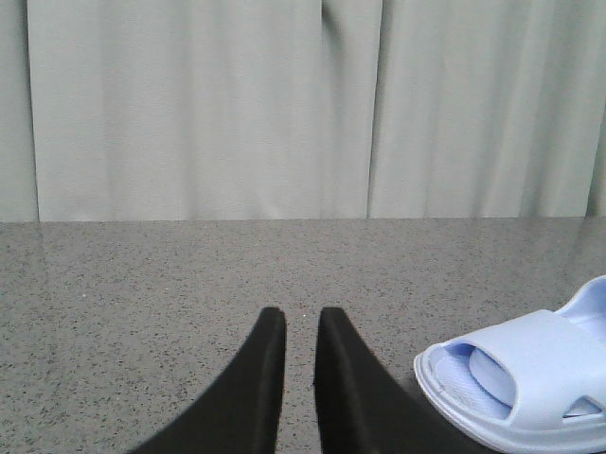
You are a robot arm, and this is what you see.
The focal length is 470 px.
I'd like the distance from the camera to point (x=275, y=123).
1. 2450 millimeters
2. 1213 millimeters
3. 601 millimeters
3. 601 millimeters
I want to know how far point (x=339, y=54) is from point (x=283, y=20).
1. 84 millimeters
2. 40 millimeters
1. 84 millimeters
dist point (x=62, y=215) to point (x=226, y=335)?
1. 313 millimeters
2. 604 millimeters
1. 313 millimeters
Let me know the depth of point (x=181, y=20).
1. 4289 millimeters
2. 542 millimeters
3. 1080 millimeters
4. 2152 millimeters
2. 542 millimeters
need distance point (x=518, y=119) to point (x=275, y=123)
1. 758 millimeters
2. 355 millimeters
2. 355 millimeters
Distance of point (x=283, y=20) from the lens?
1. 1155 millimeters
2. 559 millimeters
2. 559 millimeters
